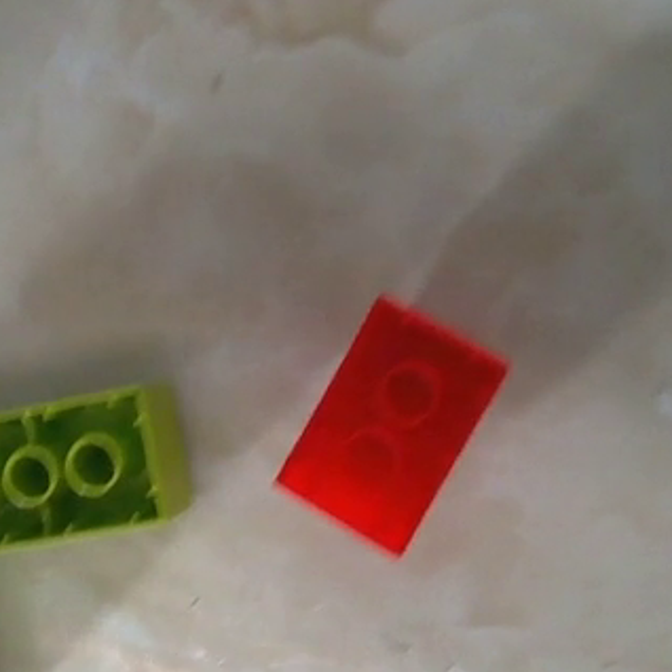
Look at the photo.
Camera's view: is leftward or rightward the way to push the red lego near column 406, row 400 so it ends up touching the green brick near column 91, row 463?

leftward

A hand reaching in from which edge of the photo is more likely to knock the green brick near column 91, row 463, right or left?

left

